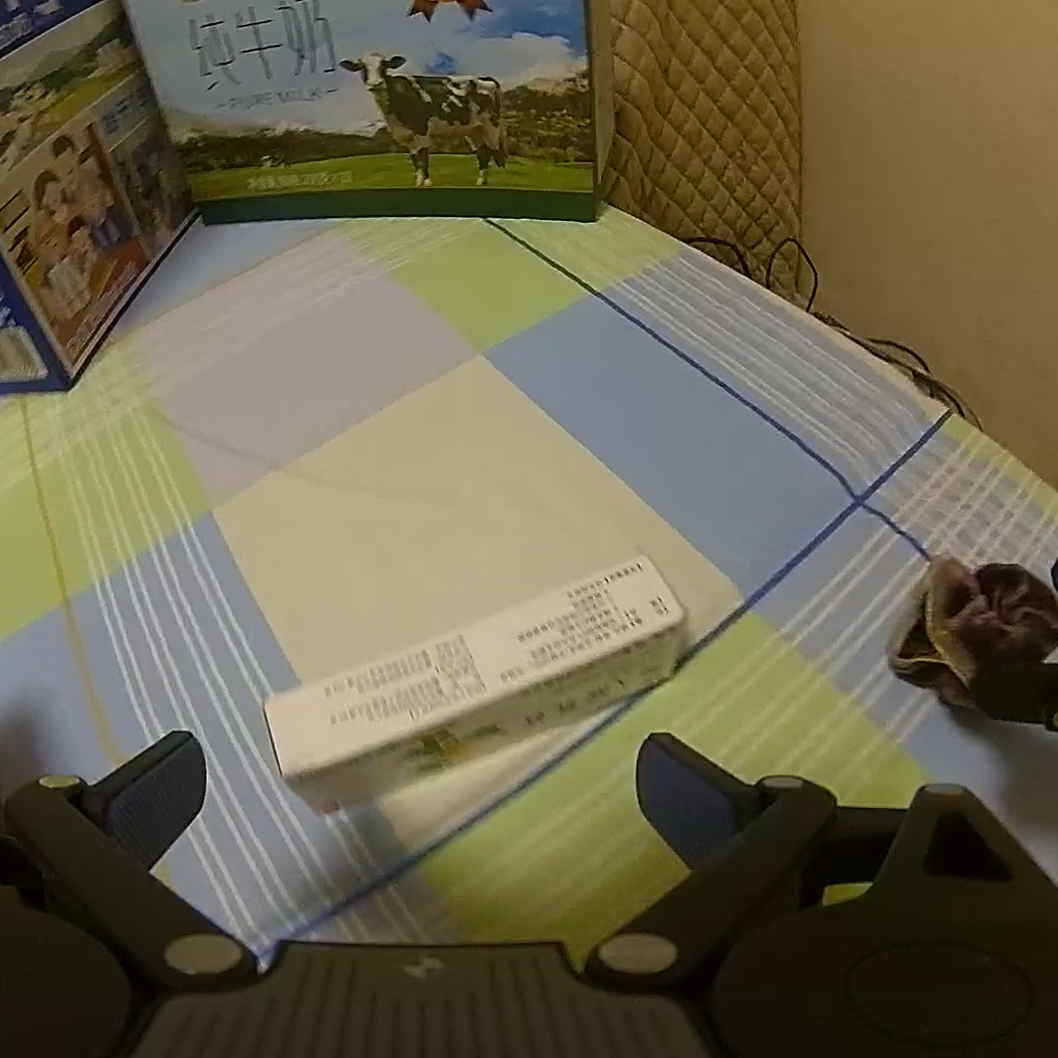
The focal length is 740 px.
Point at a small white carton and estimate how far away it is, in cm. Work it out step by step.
Position in the image: (560, 655)
Edges: (278, 765), (682, 609)
Apparent size = sqrt((682 - 278)^2 + (765 - 609)^2) = 433 px
Physical size: about 12.4 cm
Distance = focal length * physical size / apparent size = 740 * 12.4 / 433 = 21.2 cm
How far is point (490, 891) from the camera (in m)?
0.206
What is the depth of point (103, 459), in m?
0.342
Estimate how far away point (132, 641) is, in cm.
27.7
